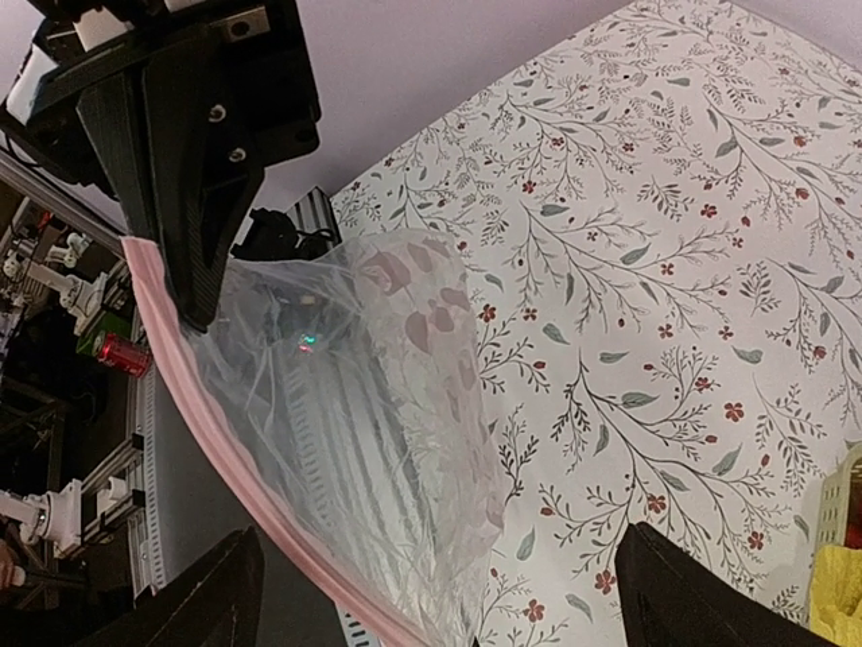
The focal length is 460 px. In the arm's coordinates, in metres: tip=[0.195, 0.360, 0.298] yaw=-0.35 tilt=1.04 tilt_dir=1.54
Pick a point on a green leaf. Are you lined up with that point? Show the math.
Green leaf: pixel (722, 468)
Spot straight below the gripper: (614, 545)
Error right in the picture: about 0.095 m
Error up in the picture: about 0.044 m
Picture right, in the arm's axes = (cos(yaw), sin(yaw)) = (cos(-0.35), sin(-0.35)) = (0.939, -0.343)
Picture up, in the arm's axes = (-sin(yaw), cos(yaw)) = (0.343, 0.939)
Move = error right * picture right + error up * picture up = 0.095 * (0.939, -0.343) + 0.044 * (0.343, 0.939) = (0.104, 0.009) m
New position = tip + move = (0.195, 0.360) + (0.104, 0.009) = (0.299, 0.369) m
Distance to move = sqrt(0.104^2 + 0.009^2) = 0.104 m
Lined up (within 0.02 m)? 0.104 >= 0.02, so no
